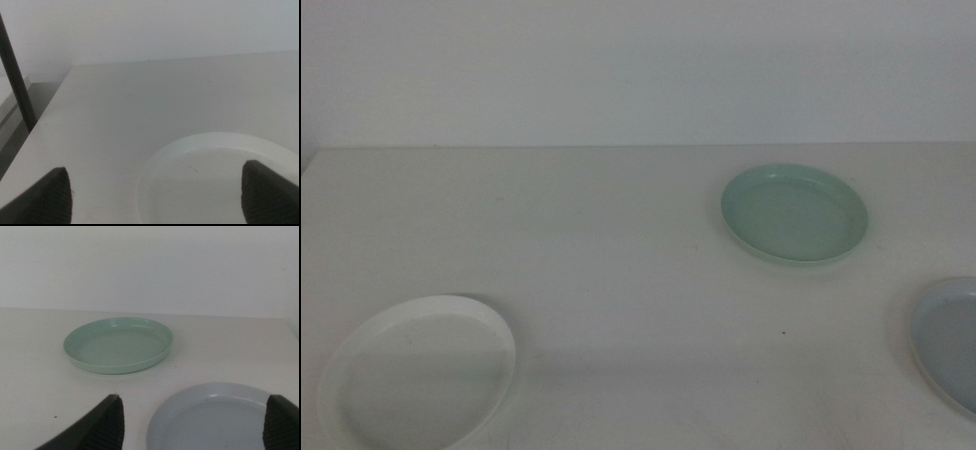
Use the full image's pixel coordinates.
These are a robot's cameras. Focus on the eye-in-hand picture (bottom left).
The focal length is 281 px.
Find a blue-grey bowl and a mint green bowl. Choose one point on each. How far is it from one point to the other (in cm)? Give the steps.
Blue-grey bowl: at (215, 416), depth ≈ 35.1 cm
Mint green bowl: at (120, 344), depth ≈ 51.4 cm
Offset in the image plane ≈ 17.7 cm
Depth offset = 51.4 - 35.1 = 16.3 cm
Distance = √(offset in the image plane² + depth offset²) = √(17.7² + 16.3²) = 24.1 cm
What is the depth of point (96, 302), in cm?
63.7
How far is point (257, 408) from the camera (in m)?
0.37
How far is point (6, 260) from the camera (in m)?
0.60
